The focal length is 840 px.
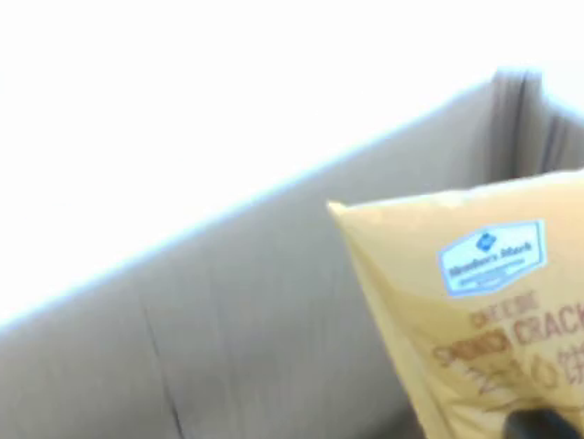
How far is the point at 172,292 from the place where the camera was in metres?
0.28

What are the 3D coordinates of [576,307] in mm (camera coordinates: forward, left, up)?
(105, -35, -11)

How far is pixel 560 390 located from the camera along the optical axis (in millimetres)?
105

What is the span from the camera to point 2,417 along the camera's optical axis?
0.26 meters

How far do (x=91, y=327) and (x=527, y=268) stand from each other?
0.603ft

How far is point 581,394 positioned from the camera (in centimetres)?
10.5

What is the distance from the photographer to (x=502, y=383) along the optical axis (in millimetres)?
107

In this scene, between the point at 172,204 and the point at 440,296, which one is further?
the point at 172,204

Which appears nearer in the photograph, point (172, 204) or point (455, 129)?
point (172, 204)

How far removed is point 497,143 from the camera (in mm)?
360

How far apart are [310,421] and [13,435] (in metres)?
0.14

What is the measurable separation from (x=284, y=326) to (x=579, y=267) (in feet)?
0.73

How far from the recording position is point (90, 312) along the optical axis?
0.26 metres

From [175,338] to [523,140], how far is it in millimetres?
176

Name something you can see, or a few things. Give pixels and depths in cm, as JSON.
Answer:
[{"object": "packet", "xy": [548, 309], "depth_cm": 10.5}]

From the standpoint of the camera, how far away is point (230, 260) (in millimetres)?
288

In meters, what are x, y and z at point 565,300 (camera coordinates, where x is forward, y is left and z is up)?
(0.105, -0.034, -0.010)

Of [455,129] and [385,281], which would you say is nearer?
[385,281]
